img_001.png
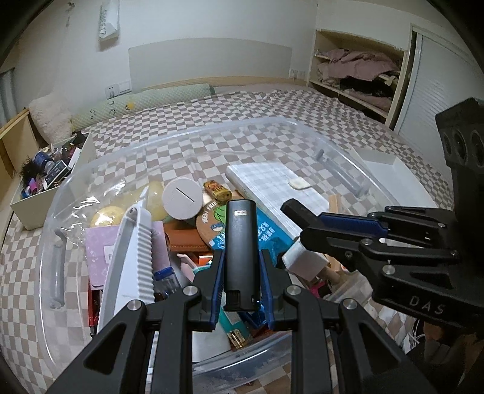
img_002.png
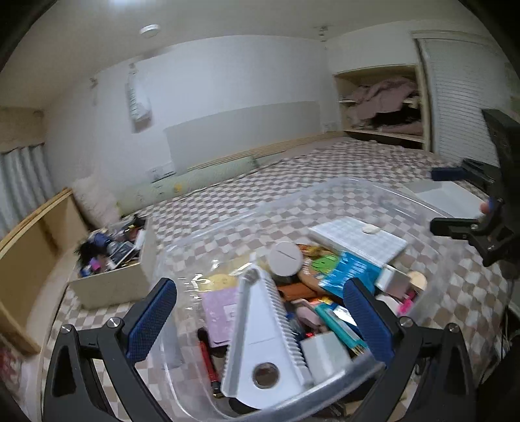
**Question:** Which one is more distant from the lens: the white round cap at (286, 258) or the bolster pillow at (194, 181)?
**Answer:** The bolster pillow is farther.

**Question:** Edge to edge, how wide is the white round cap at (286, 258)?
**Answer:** Something like 4.9 cm.

